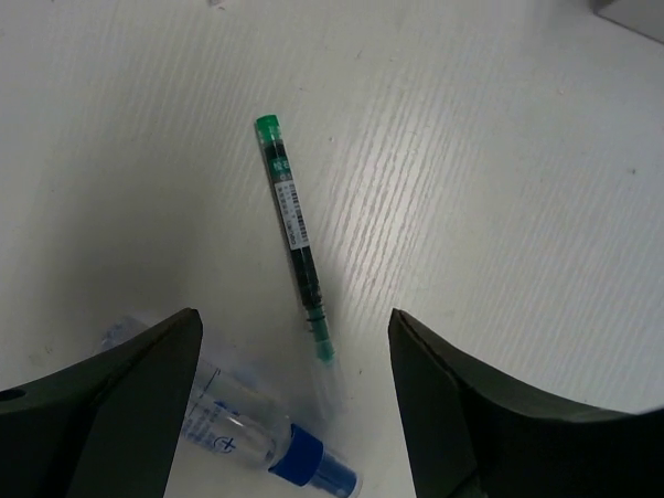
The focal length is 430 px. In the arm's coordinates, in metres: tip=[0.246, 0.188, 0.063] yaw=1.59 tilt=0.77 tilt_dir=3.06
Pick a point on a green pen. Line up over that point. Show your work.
Green pen: at (295, 236)
Spot straight below the gripper: (286, 293)
Gap right in the image ≈ 0.003 m
Gap up in the image ≈ 0.026 m
Image right, in the arm's axes = (cos(yaw), sin(yaw)) = (cos(1.59), sin(1.59)) = (-0.019, 1.000)
Image up, in the arm's axes = (-sin(yaw), cos(yaw)) = (-1.000, -0.019)
Move = gap right × image right + gap up × image up = 0.003 × (-0.019, 1.000) + 0.026 × (-1.000, -0.019) = (-0.026, 0.003) m
Target = tip + move = (0.246, 0.188) + (-0.026, 0.003) = (0.220, 0.191) m
Length of the move = √((-0.026)² + 0.003²) = 0.026 m
Already lined up (within 0.02 m)? 0.026 ≥ 0.02, so no
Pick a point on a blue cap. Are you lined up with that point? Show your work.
Blue cap: at (299, 456)
Spot straight below the gripper: (286, 293)
Gap right in the image ≈ 0.005 m
Gap up in the image ≈ -0.069 m
Image right, in the arm's axes = (cos(yaw), sin(yaw)) = (cos(1.59), sin(1.59)) = (-0.019, 1.000)
Image up, in the arm's axes = (-sin(yaw), cos(yaw)) = (-1.000, -0.019)
Move = gap right × image right + gap up × image up = 0.005 × (-0.019, 1.000) + (-0.069) × (-1.000, -0.019) = (0.069, 0.006) m
Target = tip + move = (0.246, 0.188) + (0.069, 0.006) = (0.315, 0.194) m
Length of the move = √(0.069² + 0.006²) = 0.069 m
Lined up (within 0.02 m)? 0.069 ≥ 0.02, so no
